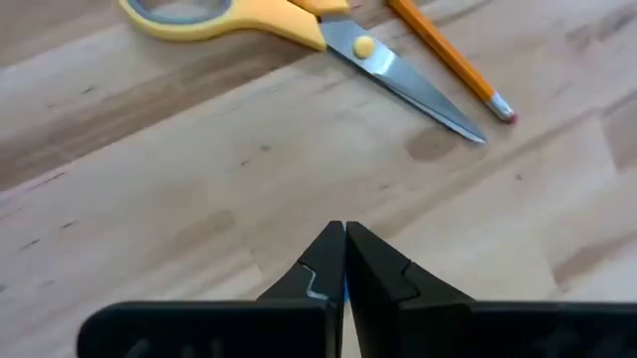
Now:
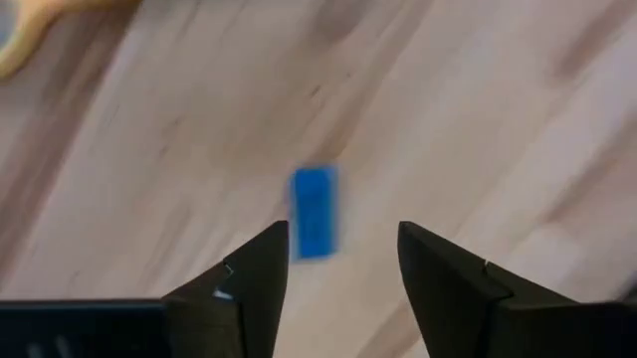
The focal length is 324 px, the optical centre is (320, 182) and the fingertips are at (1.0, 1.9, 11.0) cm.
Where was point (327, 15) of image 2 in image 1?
[421, 141]
